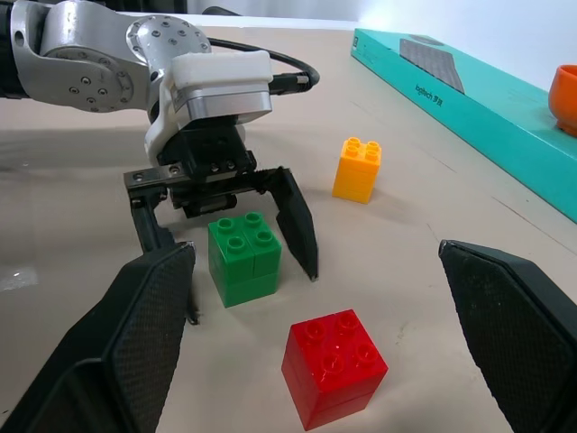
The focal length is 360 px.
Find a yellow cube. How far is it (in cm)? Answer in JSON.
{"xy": [359, 164], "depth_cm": 26.4}
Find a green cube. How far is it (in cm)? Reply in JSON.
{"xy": [243, 245], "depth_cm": 17.6}
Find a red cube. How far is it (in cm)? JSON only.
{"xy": [335, 369], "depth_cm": 13.6}
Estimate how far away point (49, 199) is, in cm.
23.4
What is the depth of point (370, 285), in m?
0.212
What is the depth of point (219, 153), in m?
0.196
